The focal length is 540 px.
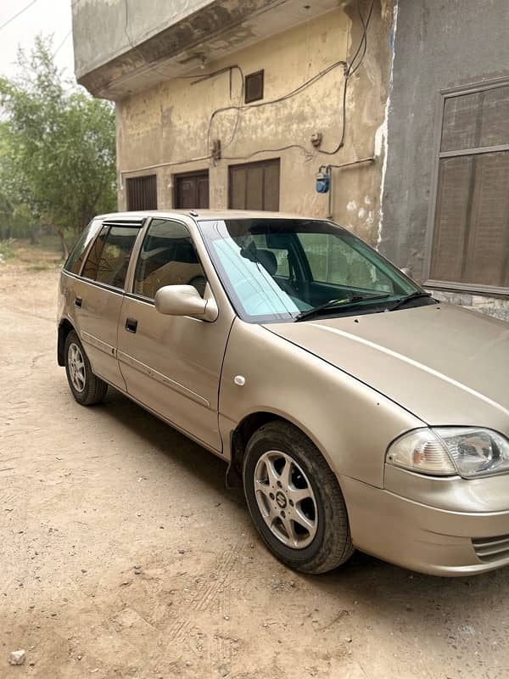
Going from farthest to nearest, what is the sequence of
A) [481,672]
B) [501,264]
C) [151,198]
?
[151,198] → [501,264] → [481,672]

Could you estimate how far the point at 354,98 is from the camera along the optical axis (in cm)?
723

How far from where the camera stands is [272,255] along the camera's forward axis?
3348mm

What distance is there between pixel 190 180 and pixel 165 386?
8190mm

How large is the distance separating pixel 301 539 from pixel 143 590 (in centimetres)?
77

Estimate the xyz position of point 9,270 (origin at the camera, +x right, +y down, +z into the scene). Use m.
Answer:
(-8.35, -2.36, 18.50)

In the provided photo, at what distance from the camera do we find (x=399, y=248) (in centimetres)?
692

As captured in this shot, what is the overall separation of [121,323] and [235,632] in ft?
7.42

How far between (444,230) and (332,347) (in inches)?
178

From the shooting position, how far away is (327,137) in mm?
7703

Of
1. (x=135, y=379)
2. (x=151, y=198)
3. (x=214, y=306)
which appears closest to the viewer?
(x=214, y=306)

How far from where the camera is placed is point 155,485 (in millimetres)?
3506

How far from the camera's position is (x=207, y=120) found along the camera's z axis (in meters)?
9.90

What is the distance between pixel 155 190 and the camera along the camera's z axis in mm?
11719

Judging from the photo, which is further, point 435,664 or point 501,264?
point 501,264

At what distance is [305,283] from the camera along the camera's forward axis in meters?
3.39

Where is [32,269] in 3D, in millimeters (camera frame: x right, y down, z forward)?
(-7654, -2415, 18703)

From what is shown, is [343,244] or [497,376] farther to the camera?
[343,244]

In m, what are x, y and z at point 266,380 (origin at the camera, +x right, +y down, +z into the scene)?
(0.06, 0.20, 2.62)

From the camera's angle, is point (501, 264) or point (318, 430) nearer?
point (318, 430)

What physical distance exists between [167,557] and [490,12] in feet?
19.9

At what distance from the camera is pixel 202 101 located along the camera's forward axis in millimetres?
10016

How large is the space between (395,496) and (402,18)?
250 inches
